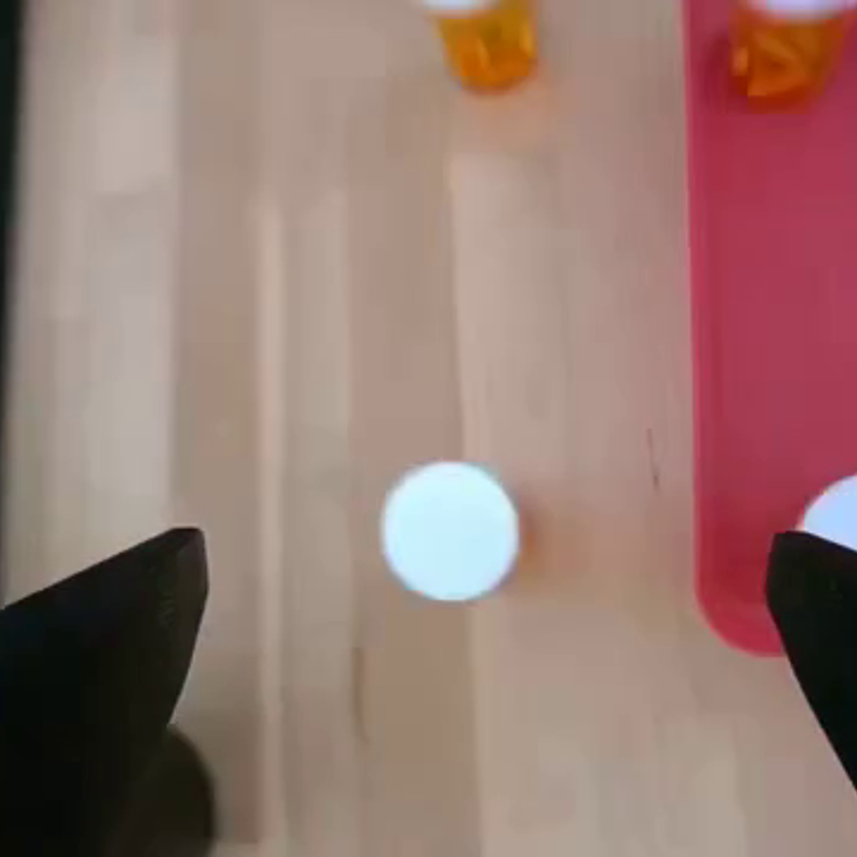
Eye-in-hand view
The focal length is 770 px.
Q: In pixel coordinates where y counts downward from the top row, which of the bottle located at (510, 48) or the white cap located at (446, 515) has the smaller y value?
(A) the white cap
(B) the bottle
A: (B) the bottle
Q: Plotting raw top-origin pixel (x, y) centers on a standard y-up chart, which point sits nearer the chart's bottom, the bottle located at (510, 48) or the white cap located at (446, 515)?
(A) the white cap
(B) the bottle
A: (B) the bottle
